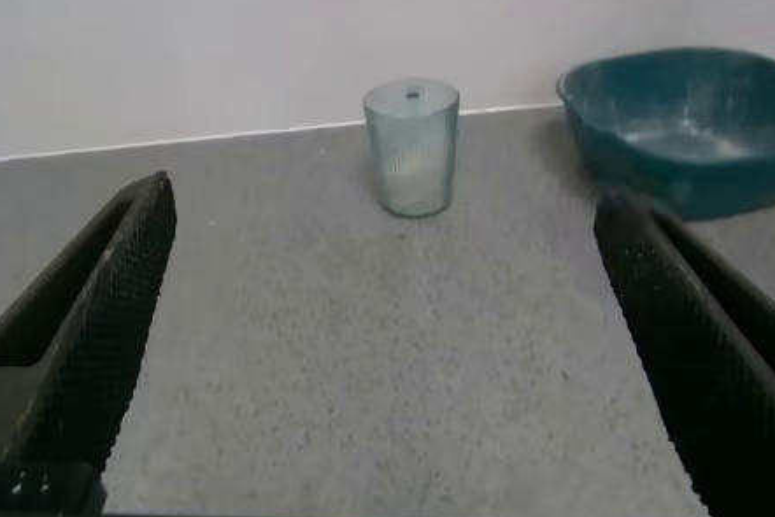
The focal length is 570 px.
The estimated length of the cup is 131 millimetres.
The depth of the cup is 486 millimetres.
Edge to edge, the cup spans 74 millimetres.
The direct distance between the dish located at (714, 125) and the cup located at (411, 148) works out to 330 millimetres.
